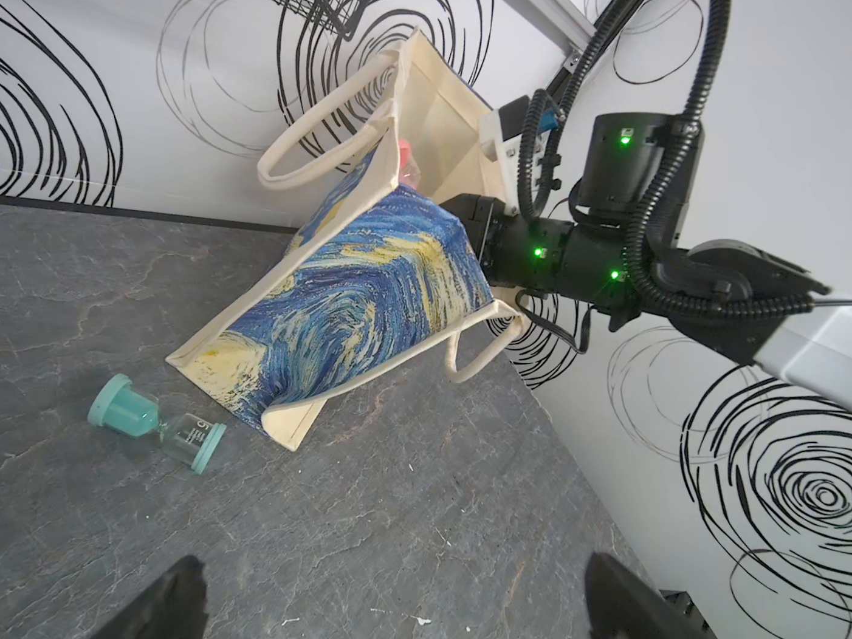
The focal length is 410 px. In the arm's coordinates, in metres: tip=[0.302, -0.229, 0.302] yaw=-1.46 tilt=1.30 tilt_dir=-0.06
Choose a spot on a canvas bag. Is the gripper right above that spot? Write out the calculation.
Canvas bag: pixel (369, 303)
Going straight down, the gripper lands: below the picture
Error right in the picture ≈ 0.048 m
Error up in the picture ≈ 0.236 m
Picture right, in the arm's axes = (cos(yaw), sin(yaw)) = (cos(-1.46), sin(-1.46)) = (0.111, -0.994)
Picture up, in the arm's axes = (-sin(yaw), cos(yaw)) = (0.994, 0.111)
Move = error right · picture right + error up · picture up = 0.048 · (0.111, -0.994) + 0.236 · (0.994, 0.111) = (0.240, -0.022) m
Target = tip + move = (0.302, -0.229) + (0.240, -0.022) = (0.542, -0.251) m
Distance to move = √(0.240² + (-0.022)²) = 0.241 m
Lined up (within 0.02 m)? 0.241 ≥ 0.02, so no
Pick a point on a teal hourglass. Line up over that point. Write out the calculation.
Teal hourglass: pixel (158, 423)
Going straight down, the gripper lands: below the picture
Error right in the picture ≈ -0.072 m
Error up in the picture ≈ 0.179 m
Picture right, in the arm's axes = (cos(yaw), sin(yaw)) = (cos(-1.46), sin(-1.46)) = (0.111, -0.994)
Picture up, in the arm's axes = (-sin(yaw), cos(yaw)) = (0.994, 0.111)
Move = error right · picture right + error up · picture up = -0.072 · (0.111, -0.994) + 0.179 · (0.994, 0.111) = (0.170, 0.091) m
Target = tip + move = (0.302, -0.229) + (0.170, 0.091) = (0.472, -0.138) m
Distance to move = √(0.170² + 0.091²) = 0.193 m
Already lined up (within 0.02 m)? 0.193 ≥ 0.02, so no
